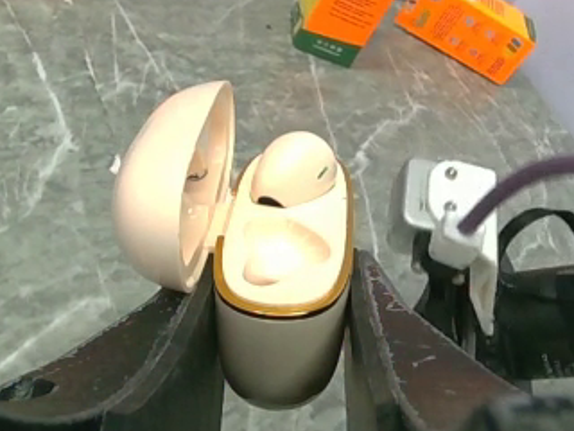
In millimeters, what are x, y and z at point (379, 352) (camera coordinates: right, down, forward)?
(12, 17, 90)

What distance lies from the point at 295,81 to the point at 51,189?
11.20 inches

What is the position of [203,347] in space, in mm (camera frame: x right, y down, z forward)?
(-13, 20, 111)

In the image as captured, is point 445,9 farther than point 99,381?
Yes

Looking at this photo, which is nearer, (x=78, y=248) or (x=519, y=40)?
(x=78, y=248)

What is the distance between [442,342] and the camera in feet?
0.309

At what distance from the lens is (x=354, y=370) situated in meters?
0.112

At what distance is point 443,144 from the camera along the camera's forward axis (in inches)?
28.45

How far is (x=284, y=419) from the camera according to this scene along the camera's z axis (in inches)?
17.27

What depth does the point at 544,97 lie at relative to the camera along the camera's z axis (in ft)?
3.124

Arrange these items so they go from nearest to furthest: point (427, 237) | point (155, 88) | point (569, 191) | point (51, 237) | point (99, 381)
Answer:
point (99, 381)
point (427, 237)
point (51, 237)
point (155, 88)
point (569, 191)

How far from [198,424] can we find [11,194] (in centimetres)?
38.6

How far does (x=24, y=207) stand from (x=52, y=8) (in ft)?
0.716

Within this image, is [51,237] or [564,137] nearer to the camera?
[51,237]

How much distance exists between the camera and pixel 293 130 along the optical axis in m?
0.626

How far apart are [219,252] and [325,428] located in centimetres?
35.3

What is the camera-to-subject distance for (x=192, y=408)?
0.342 ft

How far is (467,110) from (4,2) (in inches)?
19.32

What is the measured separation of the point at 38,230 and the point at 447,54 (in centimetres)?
58.0

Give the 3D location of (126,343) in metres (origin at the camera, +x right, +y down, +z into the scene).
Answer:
(-0.021, 0.017, 0.094)

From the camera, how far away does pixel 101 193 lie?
490 millimetres

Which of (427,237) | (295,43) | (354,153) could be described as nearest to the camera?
(427,237)

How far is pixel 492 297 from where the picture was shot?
32.7 cm
